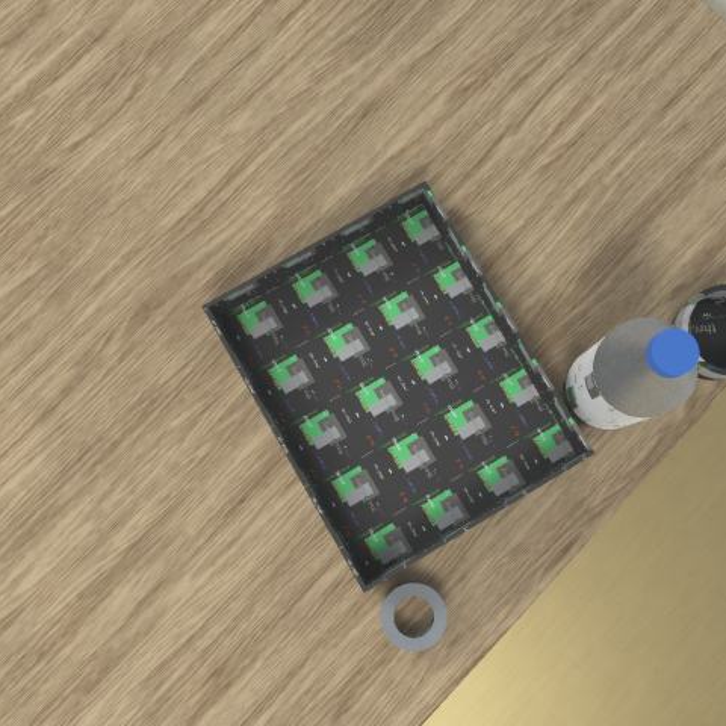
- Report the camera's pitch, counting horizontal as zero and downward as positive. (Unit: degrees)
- ~81°
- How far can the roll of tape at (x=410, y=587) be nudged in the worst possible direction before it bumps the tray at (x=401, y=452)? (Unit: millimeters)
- ~12 mm
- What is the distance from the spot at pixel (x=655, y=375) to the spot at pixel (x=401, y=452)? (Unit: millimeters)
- ~236 mm
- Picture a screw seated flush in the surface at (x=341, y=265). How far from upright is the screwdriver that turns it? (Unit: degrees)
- ~0°
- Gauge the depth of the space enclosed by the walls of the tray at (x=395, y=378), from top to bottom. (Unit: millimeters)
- ~45 mm
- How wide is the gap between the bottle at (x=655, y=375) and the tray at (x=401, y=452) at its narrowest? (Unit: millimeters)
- ~11 mm
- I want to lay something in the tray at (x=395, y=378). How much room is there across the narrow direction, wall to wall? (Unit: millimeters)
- ~200 mm
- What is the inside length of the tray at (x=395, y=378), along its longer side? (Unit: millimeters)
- ~251 mm
